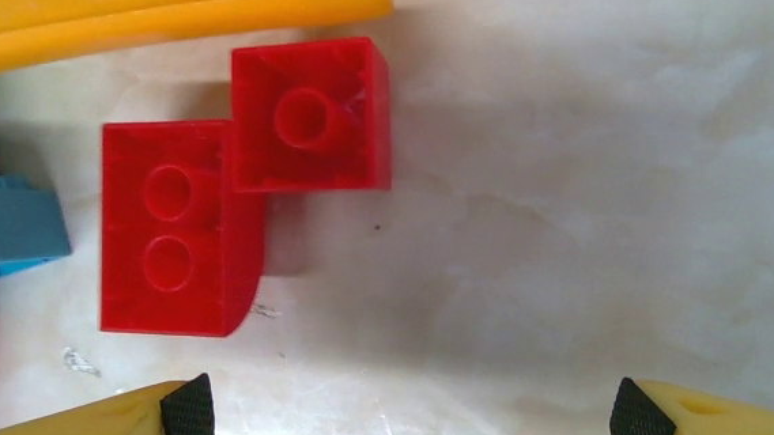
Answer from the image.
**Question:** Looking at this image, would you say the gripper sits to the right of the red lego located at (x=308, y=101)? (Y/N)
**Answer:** Y

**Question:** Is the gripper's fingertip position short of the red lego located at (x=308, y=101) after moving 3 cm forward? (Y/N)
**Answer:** Y

